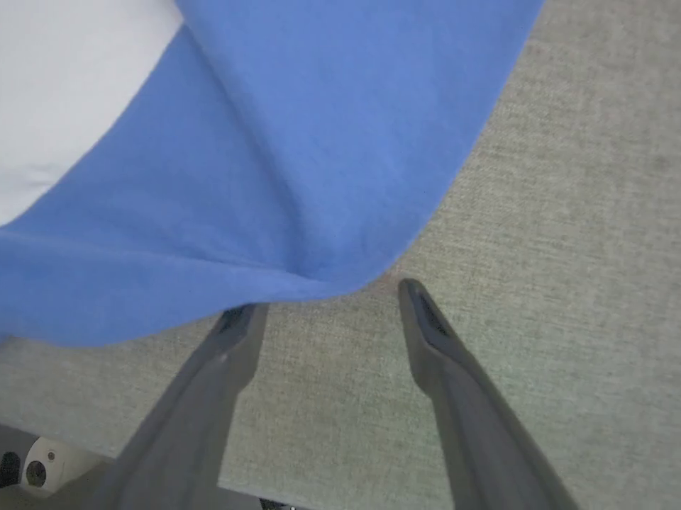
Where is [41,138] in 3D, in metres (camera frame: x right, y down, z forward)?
(-0.101, -0.040, 0.110)

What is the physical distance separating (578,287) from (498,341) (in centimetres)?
2.9

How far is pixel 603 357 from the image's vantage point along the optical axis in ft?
0.358

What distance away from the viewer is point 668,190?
107 millimetres

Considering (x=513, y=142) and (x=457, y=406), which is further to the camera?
(x=513, y=142)

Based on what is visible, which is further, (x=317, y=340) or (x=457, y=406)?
(x=317, y=340)

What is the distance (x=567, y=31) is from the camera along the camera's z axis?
10.6cm

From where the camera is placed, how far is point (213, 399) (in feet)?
0.219

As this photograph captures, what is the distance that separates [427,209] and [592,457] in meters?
0.092

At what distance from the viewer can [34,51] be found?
10.8cm

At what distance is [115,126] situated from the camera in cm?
11.0

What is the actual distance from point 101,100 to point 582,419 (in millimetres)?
184

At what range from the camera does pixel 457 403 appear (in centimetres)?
6.9

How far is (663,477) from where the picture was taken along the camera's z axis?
10.9 cm

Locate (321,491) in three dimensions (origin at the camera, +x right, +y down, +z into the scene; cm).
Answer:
(-0.6, 8.0, 11.6)

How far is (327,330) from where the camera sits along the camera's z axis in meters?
0.115

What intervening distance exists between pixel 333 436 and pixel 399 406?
2.4cm

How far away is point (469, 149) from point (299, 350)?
0.084 m

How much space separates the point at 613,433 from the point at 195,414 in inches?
4.83

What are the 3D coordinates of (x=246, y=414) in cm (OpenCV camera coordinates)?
(-3.1, 5.4, 11.6)
